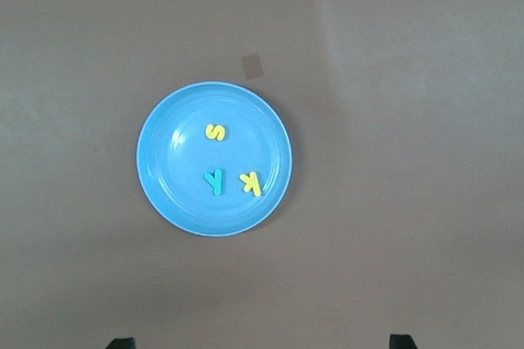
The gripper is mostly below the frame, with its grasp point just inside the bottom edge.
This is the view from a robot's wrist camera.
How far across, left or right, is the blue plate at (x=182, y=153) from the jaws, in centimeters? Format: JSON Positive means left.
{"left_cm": 13.5}
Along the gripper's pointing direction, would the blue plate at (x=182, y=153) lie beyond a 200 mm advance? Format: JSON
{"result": true}
